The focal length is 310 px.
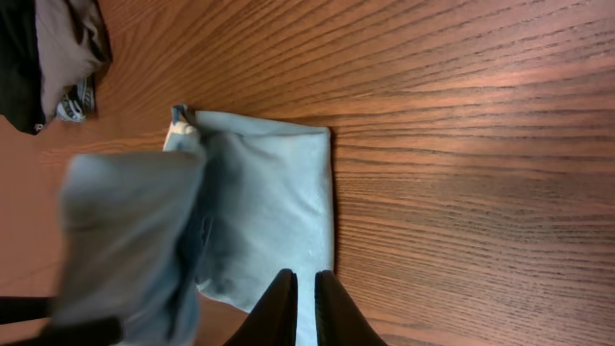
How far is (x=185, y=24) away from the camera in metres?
0.297

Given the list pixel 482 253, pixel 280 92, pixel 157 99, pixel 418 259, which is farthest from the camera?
pixel 157 99

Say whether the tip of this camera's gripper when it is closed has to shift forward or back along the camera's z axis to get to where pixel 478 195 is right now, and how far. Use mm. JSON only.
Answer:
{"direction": "forward", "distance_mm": 83}

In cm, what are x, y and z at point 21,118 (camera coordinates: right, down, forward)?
(-40.5, -7.6, 44.1)

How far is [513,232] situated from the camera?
0.171m

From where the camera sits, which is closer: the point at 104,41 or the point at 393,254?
the point at 393,254

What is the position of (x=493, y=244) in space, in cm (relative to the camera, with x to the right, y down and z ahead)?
(10.9, 4.2, 17.9)

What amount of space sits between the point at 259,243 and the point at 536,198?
213 millimetres

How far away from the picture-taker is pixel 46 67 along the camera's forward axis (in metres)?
0.389

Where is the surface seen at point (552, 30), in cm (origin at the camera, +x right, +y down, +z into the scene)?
(11.4, -6.5, 14.2)

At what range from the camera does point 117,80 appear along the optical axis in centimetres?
40.3

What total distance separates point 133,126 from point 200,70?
0.170 m

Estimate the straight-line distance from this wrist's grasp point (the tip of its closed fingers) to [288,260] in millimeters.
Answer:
181

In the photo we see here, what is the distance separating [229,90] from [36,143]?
695 millimetres

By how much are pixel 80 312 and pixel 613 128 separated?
304 mm

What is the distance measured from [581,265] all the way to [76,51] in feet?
1.663

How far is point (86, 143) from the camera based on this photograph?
1.706 ft

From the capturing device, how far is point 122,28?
367 mm

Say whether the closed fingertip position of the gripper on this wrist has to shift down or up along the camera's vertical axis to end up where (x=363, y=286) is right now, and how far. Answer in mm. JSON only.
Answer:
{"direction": "down", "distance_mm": 55}

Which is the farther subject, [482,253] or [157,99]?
[157,99]

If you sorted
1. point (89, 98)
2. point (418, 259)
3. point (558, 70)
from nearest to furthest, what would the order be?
point (558, 70), point (418, 259), point (89, 98)

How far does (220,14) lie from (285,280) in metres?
0.254

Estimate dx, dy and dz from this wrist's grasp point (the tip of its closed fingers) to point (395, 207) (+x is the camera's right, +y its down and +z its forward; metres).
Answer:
(0.061, -0.011, 0.116)

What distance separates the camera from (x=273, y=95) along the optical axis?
252mm

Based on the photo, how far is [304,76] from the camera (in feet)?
0.755

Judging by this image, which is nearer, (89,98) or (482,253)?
(482,253)

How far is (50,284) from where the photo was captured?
76.4 centimetres
